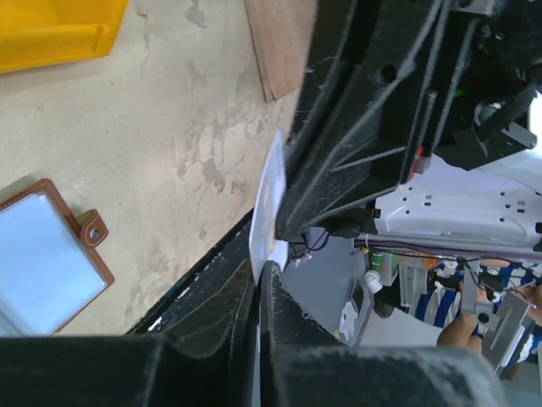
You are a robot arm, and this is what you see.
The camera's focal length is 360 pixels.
Query: the depth at the point at (464, 52) (millimeters)? Roughly is fine.
Result: 164 mm
Query: The point at (103, 341) closer than 70 mm to the lens?
Result: yes
Query: How far does the camera sit from the point at (230, 196) (millimeters)? Roughly is fine.
Result: 470 mm
Query: Does the point at (240, 48) sit beyond the 340 mm mark from the camera?
Result: yes
Query: What is the distance between the camera and the point at (290, 102) (millimeters)? Roughly is fine.
Result: 599 mm
Query: I'm trying to figure out if the point at (197, 312) or the point at (22, 194) is closer to the camera. Which?
Result: the point at (197, 312)
